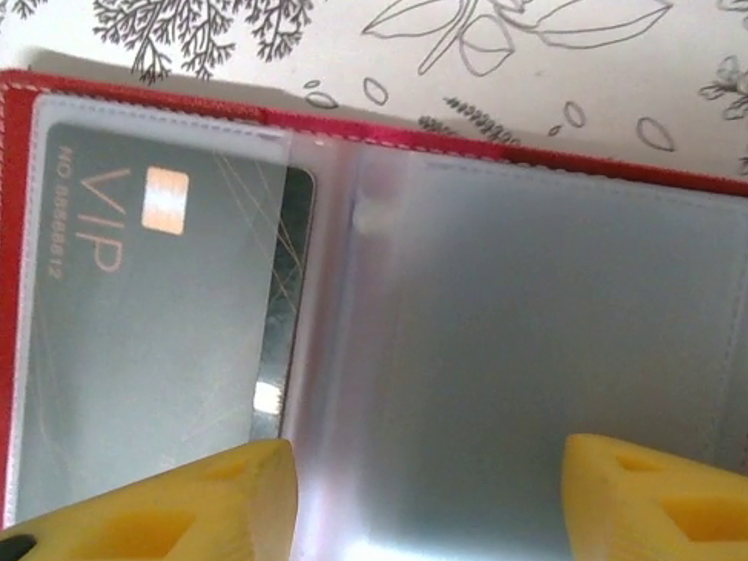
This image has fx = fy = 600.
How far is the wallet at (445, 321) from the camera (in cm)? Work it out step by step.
True span ≈ 7.2 cm
Edge pixels: (416, 550), (469, 140)
Span in the image = √((469 − 416)² + (550 − 140)²) = 413 px
Distance from the camera = focal length × true span / span in the image = 600 × 7.2 / 413 = 10.5 cm
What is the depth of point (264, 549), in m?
0.078
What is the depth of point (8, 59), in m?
0.124
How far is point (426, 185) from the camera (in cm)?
9.9
